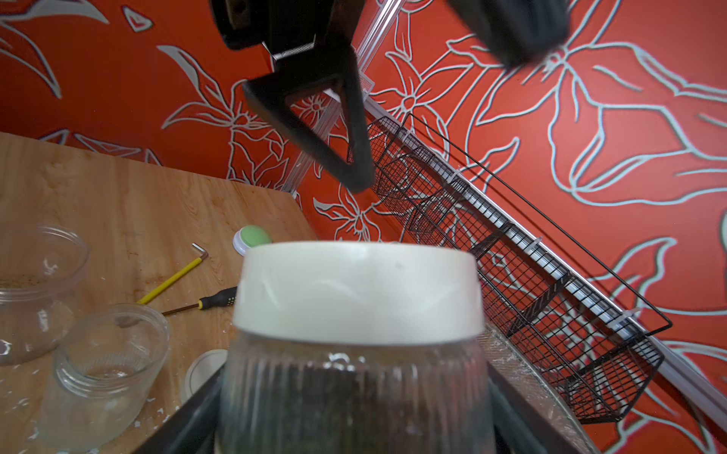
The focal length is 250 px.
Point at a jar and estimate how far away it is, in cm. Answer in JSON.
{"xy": [357, 366], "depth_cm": 5.6}
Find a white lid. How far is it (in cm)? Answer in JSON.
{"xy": [331, 292], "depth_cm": 6.0}
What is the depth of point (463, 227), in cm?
55.7
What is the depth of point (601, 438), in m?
0.403
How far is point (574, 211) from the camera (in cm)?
43.8
